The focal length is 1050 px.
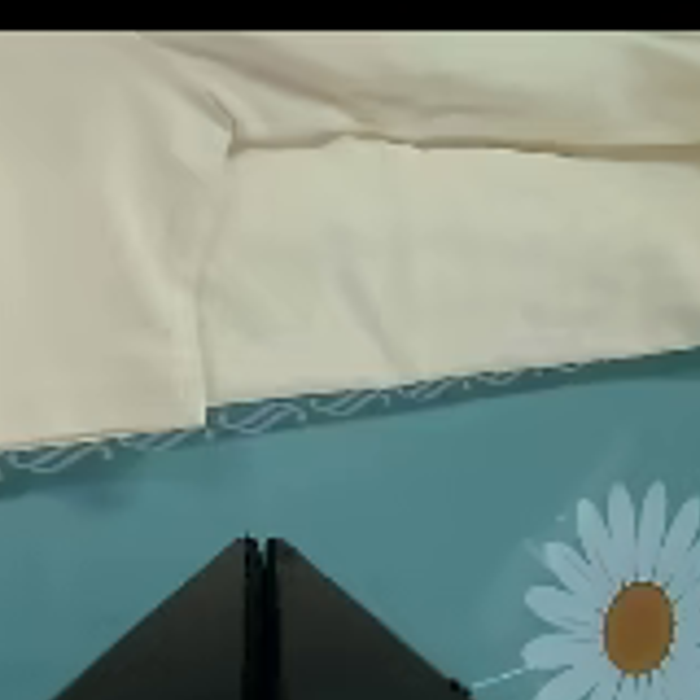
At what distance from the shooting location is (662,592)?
0.447m

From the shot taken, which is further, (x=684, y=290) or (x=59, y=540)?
(x=684, y=290)

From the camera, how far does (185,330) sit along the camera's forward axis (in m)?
0.342

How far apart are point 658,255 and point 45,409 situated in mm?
266

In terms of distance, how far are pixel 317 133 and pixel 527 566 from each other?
183 millimetres

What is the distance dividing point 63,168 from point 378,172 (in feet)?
0.376

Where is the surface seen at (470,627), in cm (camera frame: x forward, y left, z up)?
(39.6, -4.6, -10.5)

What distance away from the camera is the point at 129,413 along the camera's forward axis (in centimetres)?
33.1

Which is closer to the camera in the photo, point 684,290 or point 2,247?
point 2,247

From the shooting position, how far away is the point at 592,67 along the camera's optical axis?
0.437m

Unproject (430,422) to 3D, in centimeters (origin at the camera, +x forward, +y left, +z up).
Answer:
(39.0, -3.0, -2.7)

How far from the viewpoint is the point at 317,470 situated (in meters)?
0.365

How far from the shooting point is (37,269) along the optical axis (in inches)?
12.52

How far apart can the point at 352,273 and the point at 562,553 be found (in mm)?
144

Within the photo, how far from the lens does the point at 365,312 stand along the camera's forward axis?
37.7 cm

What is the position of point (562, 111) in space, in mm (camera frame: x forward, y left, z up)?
(427, -83, 94)

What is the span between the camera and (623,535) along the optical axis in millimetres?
437

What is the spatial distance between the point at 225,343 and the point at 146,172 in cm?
6.1

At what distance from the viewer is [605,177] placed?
0.439 m

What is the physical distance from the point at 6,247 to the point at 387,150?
142 millimetres
